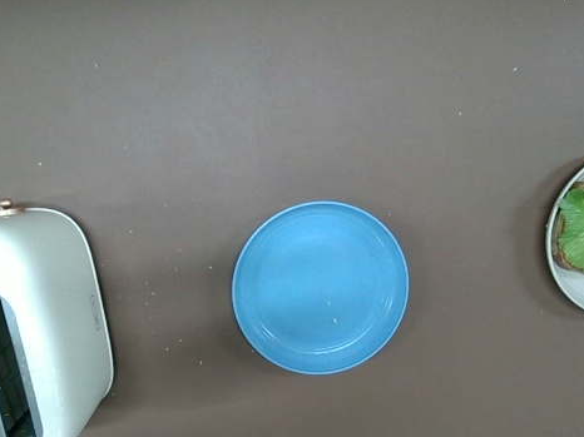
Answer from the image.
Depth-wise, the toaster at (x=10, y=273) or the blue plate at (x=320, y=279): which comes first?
The toaster.

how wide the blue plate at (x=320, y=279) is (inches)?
8 in.

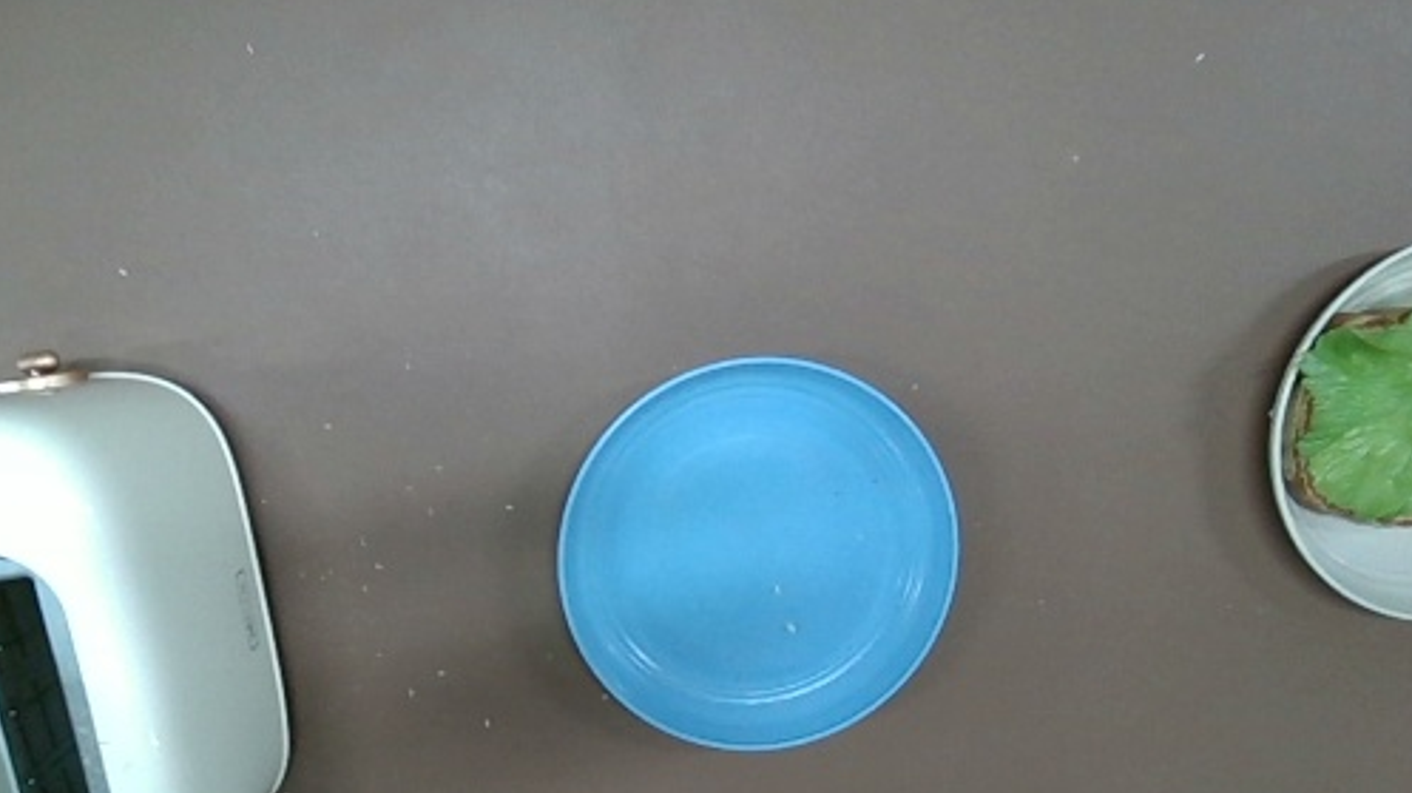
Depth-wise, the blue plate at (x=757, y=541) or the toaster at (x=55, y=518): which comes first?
The toaster.

